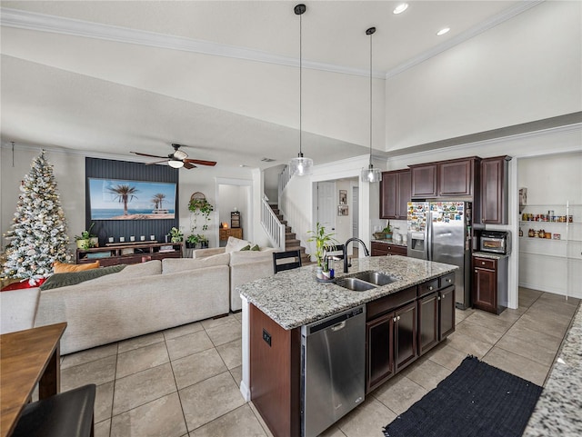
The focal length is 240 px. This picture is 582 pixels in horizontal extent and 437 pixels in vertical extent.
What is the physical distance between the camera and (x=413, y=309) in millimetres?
2334

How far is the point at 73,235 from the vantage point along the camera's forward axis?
5.59 meters

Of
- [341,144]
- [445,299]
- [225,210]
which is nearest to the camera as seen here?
[445,299]

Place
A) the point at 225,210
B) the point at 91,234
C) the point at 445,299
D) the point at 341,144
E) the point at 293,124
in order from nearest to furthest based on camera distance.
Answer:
the point at 445,299 → the point at 293,124 → the point at 341,144 → the point at 91,234 → the point at 225,210

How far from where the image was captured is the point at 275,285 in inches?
86.1

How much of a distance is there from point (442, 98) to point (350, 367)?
181 inches

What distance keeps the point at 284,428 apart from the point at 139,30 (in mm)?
3872

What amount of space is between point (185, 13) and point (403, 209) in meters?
4.80

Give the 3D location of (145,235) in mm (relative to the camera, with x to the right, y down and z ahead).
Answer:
(-3861, 457, 6410)

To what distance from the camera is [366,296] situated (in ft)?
6.23

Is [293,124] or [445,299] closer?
[445,299]

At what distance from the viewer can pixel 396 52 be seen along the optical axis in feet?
13.5

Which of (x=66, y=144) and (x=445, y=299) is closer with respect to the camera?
(x=445, y=299)

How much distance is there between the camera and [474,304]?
3.96 meters

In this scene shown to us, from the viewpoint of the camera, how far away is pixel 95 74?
96.7 inches

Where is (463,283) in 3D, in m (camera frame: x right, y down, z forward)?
(2.78, 1.06, 3.91)

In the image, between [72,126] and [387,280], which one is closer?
[387,280]

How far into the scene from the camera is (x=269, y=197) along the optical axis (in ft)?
31.8

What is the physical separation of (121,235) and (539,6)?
8756 millimetres

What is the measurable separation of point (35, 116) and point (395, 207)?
6349mm

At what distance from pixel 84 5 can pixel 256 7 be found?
1.64 m

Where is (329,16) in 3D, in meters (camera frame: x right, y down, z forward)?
(0.47, -2.48, 2.98)

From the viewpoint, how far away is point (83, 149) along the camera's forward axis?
17.7 ft
